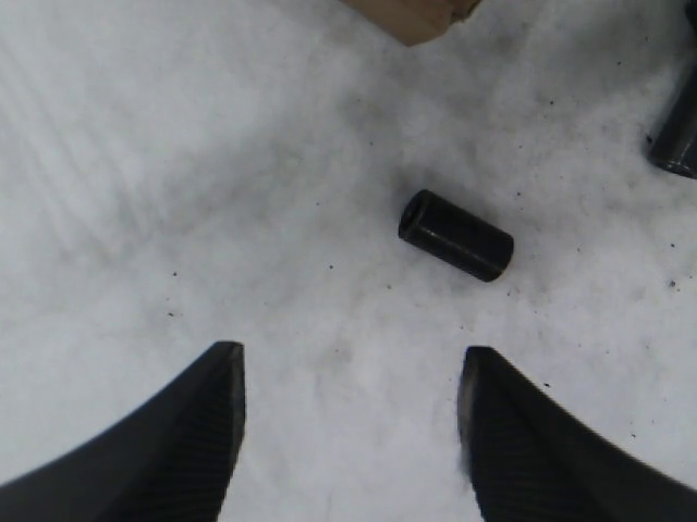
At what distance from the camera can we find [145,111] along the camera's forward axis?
15.6 cm

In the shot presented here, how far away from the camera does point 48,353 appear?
0.170m

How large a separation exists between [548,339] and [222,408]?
13.2 cm

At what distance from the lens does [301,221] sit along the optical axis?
17.0 centimetres

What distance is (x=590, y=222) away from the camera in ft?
0.599

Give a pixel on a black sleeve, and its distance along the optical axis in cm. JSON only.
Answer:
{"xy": [456, 233], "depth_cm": 16.1}

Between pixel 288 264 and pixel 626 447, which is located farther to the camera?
pixel 626 447

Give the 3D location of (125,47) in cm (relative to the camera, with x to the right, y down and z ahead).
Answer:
(-6.2, -5.3, 15.1)

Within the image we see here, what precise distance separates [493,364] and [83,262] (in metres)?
0.125

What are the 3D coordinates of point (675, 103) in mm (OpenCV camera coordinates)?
(103, -42, 171)

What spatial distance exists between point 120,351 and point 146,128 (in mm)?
71

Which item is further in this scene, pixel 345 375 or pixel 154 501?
pixel 345 375

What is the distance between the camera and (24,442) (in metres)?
0.176

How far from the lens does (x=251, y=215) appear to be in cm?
16.7

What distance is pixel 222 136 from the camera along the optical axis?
0.526 feet

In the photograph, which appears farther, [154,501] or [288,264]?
[288,264]

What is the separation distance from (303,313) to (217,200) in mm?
46

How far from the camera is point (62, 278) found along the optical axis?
16.5cm
